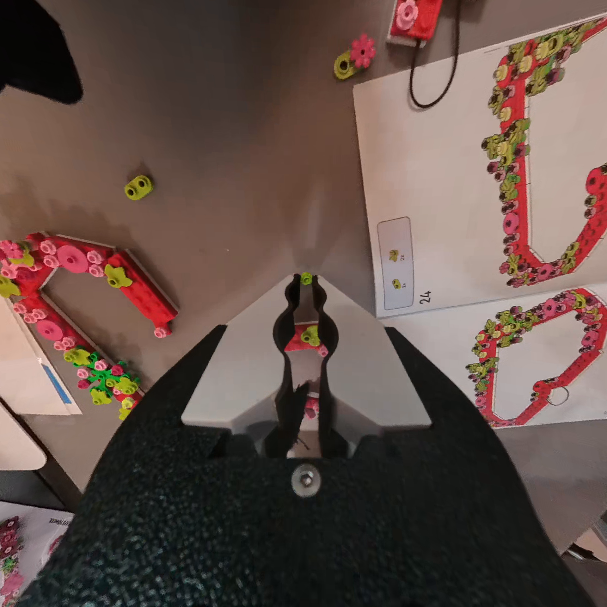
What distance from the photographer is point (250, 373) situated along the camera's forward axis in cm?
7.7

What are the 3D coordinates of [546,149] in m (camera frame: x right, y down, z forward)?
(0.116, -0.074, 0.121)

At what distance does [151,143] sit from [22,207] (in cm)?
8.7

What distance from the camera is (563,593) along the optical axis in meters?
0.040

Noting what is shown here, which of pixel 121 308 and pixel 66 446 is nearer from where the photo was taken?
pixel 121 308

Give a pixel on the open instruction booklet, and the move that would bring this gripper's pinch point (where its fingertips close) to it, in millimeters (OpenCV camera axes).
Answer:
(443, 164), offset (69, -54, -26)

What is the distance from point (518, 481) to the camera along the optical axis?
0.053 m

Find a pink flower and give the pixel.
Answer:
[407, 15]

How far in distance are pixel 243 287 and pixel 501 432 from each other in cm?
24.5

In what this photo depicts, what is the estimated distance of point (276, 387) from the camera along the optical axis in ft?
0.238

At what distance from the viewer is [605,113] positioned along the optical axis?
11.5cm

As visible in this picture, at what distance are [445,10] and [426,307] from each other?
13.6 cm

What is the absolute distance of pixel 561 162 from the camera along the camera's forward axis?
12.3 centimetres

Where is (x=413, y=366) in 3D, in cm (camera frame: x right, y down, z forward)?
(3.4, 2.0, 7.9)

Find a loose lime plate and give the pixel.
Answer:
(138, 187)

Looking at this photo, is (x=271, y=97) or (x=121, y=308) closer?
(x=271, y=97)

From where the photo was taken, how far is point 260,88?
11.6 cm

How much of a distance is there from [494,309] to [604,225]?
65mm

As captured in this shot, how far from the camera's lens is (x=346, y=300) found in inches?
4.37

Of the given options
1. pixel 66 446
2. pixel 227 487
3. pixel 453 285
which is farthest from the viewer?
pixel 66 446
